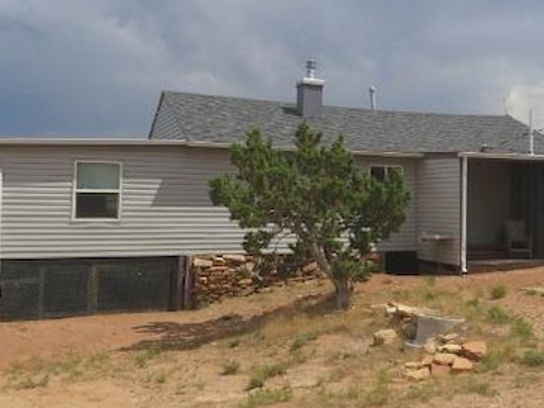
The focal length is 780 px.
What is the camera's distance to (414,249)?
19924 millimetres

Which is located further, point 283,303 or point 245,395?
point 283,303

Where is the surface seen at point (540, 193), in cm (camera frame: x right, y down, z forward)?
(720, -26, 2040)

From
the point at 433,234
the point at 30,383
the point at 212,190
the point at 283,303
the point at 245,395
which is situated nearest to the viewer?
the point at 245,395

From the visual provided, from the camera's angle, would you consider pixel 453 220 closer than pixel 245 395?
No

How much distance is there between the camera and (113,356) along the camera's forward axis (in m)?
13.0

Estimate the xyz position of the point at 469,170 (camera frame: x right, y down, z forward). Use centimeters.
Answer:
(547, -90, 2119)

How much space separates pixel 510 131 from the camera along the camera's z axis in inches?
973

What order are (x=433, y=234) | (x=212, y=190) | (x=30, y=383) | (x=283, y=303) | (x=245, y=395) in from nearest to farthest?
(x=245, y=395) → (x=30, y=383) → (x=212, y=190) → (x=283, y=303) → (x=433, y=234)

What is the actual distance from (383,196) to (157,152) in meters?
6.09

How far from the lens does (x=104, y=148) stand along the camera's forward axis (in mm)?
17114

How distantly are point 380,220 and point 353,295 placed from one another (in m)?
1.92

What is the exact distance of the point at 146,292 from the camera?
57.8 ft

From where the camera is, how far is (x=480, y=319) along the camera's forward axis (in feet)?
35.7

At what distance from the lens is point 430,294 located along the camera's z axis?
46.0 ft

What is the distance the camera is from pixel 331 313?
13514 mm

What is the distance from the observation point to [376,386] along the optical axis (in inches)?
334

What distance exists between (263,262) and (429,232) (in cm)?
636

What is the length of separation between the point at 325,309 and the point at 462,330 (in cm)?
414

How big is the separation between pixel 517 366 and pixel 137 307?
10.7m

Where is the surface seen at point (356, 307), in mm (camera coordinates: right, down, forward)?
(1483, 1799, 13635)

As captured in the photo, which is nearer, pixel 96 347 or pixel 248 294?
pixel 96 347

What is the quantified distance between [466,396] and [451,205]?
38.3 feet
